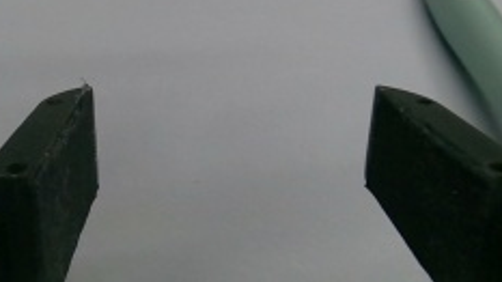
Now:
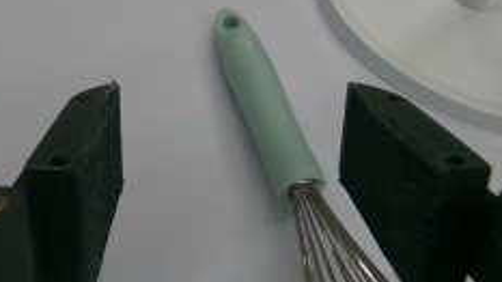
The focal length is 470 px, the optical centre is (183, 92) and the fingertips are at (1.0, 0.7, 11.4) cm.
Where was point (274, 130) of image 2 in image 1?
out of view
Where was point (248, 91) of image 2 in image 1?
[475, 38]
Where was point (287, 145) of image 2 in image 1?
out of view
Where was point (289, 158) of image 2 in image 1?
out of view
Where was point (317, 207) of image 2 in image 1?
out of view
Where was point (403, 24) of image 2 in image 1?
out of view
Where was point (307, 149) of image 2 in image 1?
out of view
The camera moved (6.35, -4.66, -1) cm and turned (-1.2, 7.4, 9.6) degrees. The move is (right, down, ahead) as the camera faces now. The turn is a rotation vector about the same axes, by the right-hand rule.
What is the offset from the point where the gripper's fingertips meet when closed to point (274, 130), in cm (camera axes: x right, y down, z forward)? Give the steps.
Same point in image 1: out of view, so can't triangulate
Depth by eye ≈ 21.1 cm
Right of the camera = (x - centre x) * depth / focal length = (274 - 183) * 21.1 / 470 = 4.1 cm
Down from the camera = (y - centre y) * depth / focal length = (130 - 92) * 21.1 / 470 = 1.7 cm
Offset = (right, down, depth) - fingertips = (4.1, 1.7, 21.1) - (1.0, 0.7, 11.4) = (3.1, 1.0, 9.7) cm
Between the fingers? no
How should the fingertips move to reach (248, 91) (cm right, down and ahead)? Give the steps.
Same point in image 1: (475, 38)
Lens distortion: small
Without the rotation = (475, 38) rotated by (1.2, -7.4, -9.6) degrees = (385, -8)
Parallax in x = 385 - 248 = 137 px
Pixels from centre = 385 - 183 = 202 px
Depth = (focal length * move right - pixels from centre * move ahead) / parallax = (470 * 6.35 - 202 * (-1)) / 137 = (2984.5 - (-202)) / 137 = 3186.5 / 137 = 23.3 cm
Right of the camera = (x - centre x) * depth / focal length = (248 - 183) * 23.3 / 470 = 3.2 cm
Down from the camera = (y - centre y) * depth / focal length = (91 - 92) * 23.3 / 470 = 0.0 cm
Offset = (right, down, depth) - fingertips = (3.2, 0.0, 23.3) - (1.0, 0.7, 11.4) = (2.2, -0.7, 11.9) cm
Between the fingers? no
